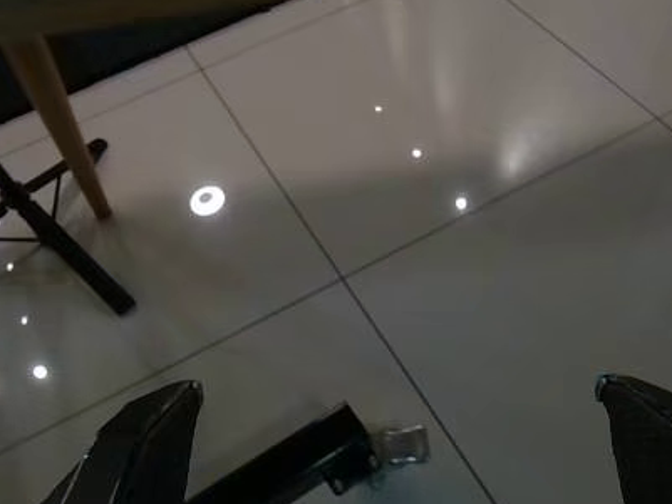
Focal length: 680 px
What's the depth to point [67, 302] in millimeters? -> Roughly 978 millimetres.
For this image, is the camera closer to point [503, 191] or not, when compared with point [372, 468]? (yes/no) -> No.
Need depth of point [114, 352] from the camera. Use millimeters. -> Roughly 916 millimetres.
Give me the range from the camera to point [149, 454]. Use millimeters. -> Roughly 84 millimetres.
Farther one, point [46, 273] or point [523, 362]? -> Point [46, 273].
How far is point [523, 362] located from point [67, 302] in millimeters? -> Roughly 637 millimetres.
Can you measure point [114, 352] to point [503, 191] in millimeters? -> Roughly 593 millimetres.
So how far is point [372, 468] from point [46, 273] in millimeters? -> Roughly 581 millimetres.
